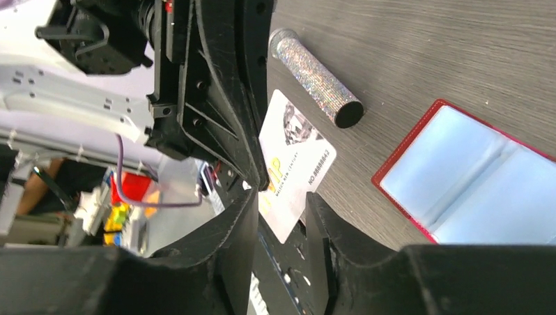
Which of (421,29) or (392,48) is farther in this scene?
(392,48)

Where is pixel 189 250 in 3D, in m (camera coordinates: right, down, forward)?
(-0.021, 0.022, 0.072)

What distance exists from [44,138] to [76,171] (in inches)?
22.13

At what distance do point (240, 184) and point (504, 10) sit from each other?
0.406m

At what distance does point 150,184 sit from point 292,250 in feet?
2.138

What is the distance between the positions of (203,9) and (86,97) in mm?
364

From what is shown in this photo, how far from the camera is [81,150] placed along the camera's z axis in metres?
0.754

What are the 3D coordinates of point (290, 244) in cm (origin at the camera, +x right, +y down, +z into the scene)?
(1.7, 11.1, 38.3)

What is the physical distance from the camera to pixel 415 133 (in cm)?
29.1

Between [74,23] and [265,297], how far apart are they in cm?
36.0

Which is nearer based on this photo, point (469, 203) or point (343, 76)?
point (469, 203)

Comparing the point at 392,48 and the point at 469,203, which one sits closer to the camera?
the point at 469,203

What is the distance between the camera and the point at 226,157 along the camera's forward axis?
208 millimetres

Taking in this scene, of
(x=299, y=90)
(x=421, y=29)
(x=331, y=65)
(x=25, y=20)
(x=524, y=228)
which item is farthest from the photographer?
(x=299, y=90)

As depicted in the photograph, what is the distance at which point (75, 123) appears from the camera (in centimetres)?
72.0

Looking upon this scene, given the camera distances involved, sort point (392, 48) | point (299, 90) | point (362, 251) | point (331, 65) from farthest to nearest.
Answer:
point (299, 90) > point (331, 65) > point (392, 48) > point (362, 251)

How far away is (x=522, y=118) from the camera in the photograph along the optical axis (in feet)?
0.744

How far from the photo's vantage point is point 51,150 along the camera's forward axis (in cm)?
72.7

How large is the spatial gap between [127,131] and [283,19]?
0.335m

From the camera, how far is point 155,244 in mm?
751

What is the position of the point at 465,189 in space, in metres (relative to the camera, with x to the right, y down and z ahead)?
(0.151, 0.026, 0.238)

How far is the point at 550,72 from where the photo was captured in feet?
0.724

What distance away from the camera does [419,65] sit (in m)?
0.309
